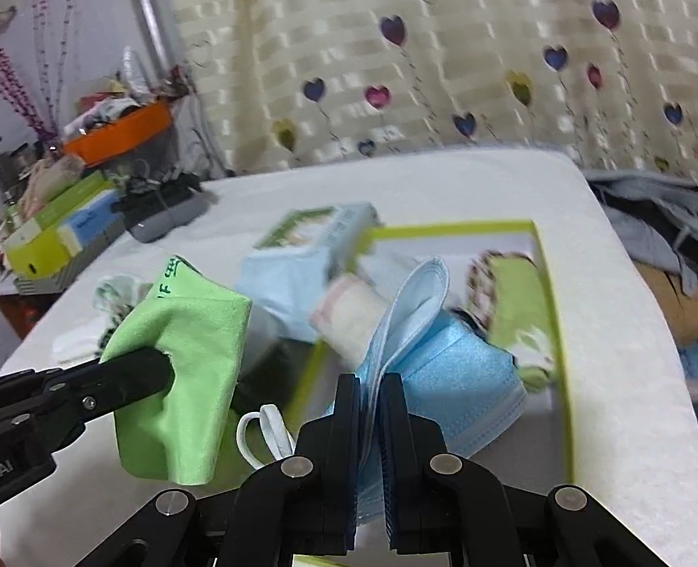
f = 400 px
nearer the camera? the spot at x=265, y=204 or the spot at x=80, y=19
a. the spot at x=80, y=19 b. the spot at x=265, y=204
b
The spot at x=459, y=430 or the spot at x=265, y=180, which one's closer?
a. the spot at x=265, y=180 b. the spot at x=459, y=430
b
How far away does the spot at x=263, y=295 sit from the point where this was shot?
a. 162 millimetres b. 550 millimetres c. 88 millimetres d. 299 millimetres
d
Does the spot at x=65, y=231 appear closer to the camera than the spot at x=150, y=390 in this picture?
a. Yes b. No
b
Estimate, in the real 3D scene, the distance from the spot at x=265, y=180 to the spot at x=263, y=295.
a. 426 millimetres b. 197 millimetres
a
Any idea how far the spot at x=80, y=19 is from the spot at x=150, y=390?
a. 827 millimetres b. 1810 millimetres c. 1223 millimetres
c
